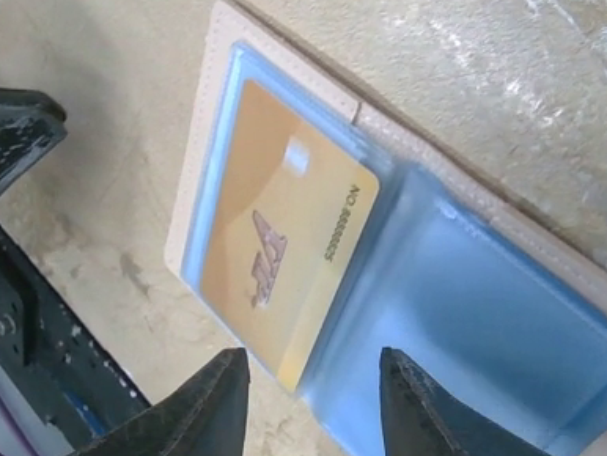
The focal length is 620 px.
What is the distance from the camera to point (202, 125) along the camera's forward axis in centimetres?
20.3

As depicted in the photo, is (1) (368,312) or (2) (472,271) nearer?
(2) (472,271)

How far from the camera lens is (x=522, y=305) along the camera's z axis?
0.439 ft

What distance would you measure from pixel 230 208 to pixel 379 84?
66 millimetres

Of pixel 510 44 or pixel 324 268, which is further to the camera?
pixel 324 268

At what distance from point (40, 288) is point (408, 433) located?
303mm

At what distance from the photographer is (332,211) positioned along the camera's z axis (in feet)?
0.541

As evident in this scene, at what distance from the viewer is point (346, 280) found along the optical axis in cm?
16.9

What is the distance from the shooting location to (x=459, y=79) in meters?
0.139

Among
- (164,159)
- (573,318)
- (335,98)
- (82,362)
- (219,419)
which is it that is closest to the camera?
(219,419)

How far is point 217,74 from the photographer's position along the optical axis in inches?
7.47

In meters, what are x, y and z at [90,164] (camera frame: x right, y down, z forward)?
(-0.090, -0.027, 0.268)

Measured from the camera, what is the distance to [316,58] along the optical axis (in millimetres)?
166

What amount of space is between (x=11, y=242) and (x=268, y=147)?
0.247 meters

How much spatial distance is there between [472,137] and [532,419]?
0.219 feet

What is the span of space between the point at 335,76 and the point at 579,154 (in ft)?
0.215

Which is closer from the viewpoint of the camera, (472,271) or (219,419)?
(219,419)

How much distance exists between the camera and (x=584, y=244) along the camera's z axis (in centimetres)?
13.0

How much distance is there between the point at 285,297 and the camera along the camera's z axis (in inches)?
7.40

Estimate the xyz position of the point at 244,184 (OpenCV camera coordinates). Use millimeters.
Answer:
(-18, -13, 189)

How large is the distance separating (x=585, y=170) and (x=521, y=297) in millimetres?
30

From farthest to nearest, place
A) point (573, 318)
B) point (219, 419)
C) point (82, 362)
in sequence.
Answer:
point (82, 362), point (573, 318), point (219, 419)

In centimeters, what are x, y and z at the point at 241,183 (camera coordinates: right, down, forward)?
(-1.9, -1.3, 18.9)
